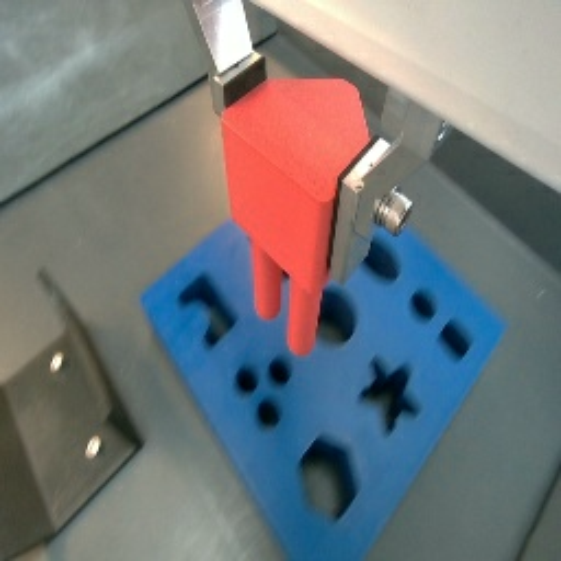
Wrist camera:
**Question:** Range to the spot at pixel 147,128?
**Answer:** Its depth is about 18.0 inches.

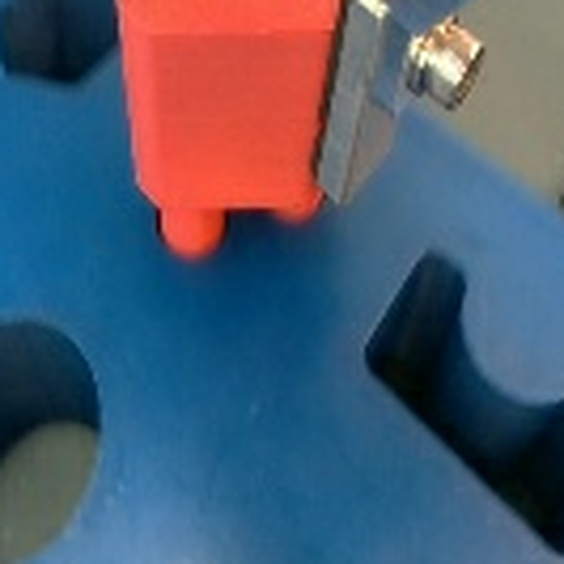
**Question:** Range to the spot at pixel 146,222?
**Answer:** Its depth is about 6.4 inches.

